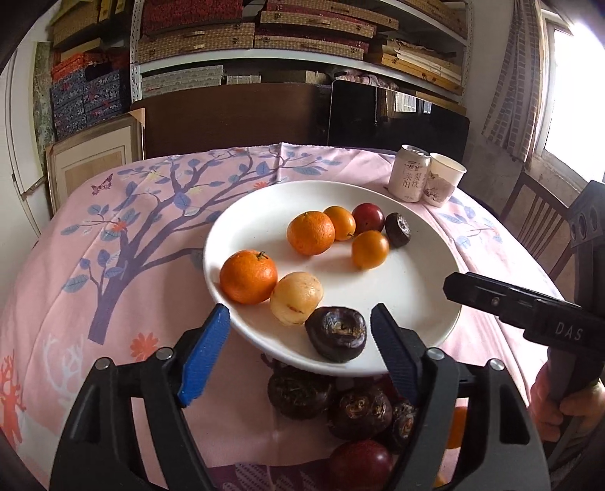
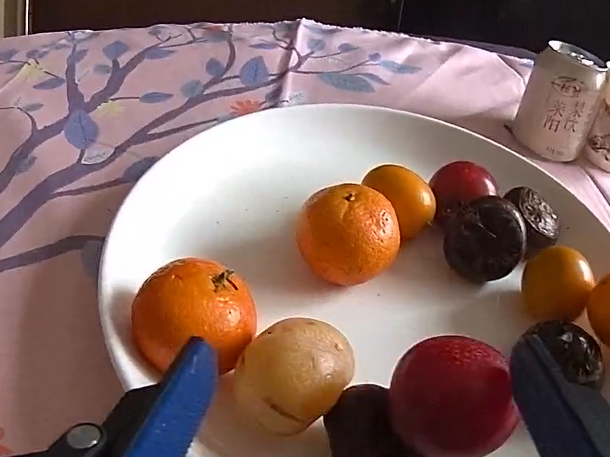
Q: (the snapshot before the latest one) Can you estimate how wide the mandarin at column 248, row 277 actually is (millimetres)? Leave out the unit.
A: 44
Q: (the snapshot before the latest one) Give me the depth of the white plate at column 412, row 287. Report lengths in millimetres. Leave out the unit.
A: 216
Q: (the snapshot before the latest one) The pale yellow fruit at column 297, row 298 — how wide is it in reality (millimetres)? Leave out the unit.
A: 32
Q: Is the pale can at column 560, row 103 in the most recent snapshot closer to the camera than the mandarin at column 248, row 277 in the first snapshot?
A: Nope.
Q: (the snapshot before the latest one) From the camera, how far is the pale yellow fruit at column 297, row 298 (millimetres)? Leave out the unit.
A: 152
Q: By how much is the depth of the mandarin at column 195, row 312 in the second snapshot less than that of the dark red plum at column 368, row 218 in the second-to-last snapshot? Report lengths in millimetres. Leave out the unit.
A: 110
